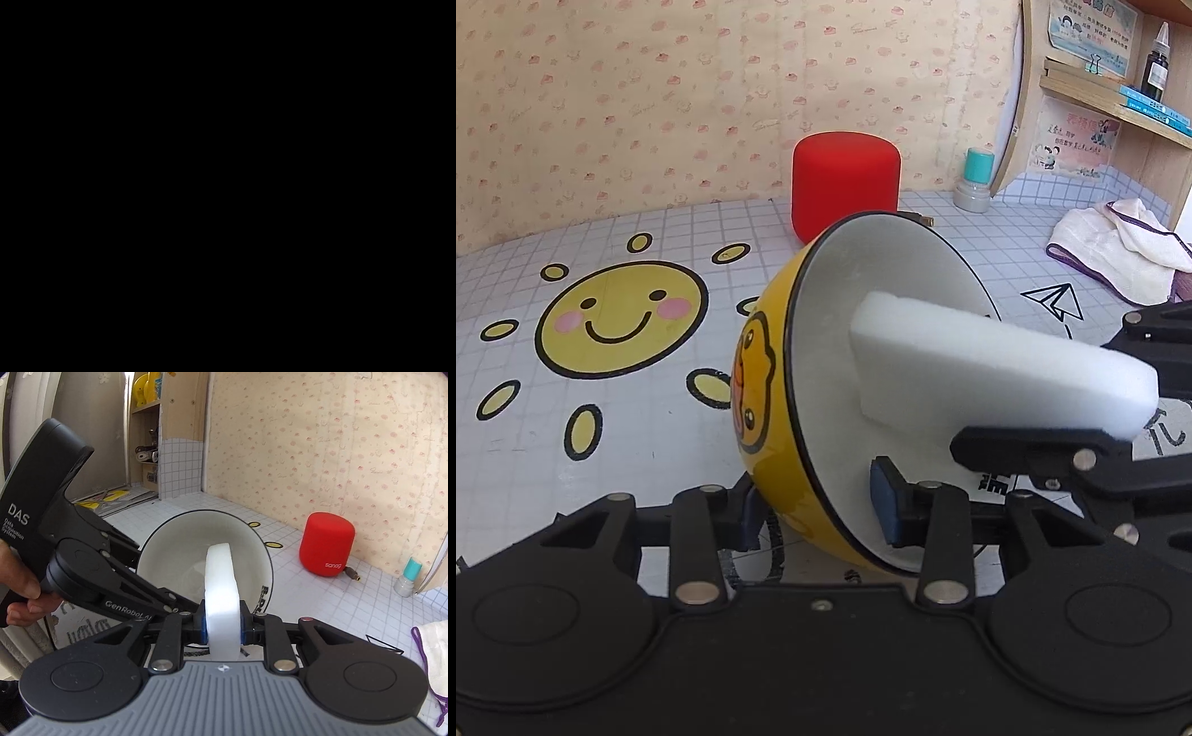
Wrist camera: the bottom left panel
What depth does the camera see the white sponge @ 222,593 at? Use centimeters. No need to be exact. The depth is 10 cm.
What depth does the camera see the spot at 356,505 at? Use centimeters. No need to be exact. The depth is 31 cm.
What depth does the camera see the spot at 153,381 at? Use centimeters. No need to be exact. The depth is 39 cm.
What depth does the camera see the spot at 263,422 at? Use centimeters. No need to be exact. The depth is 37 cm.
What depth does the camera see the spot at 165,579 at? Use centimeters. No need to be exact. The depth is 17 cm.
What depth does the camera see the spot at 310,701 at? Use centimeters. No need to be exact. The depth is 4 cm.
